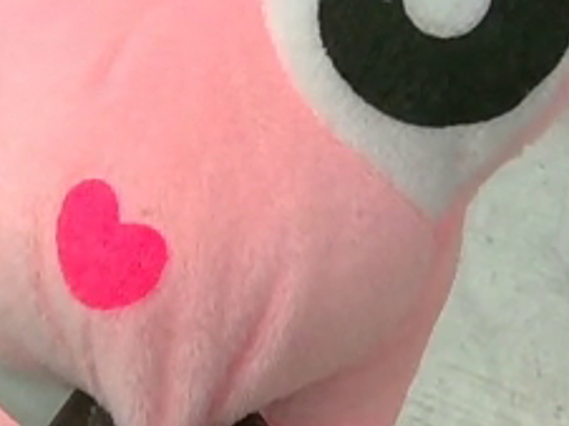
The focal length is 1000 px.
Were the photo printed and hung upside down on a wall, which of the pink toy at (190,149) or the heart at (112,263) would be seen nearer the floor?
the pink toy
If you guide a person sharing the camera's view toward the heart by clock directions, with 12 straight ahead, is it closer to 9 o'clock or 3 o'clock?
9 o'clock
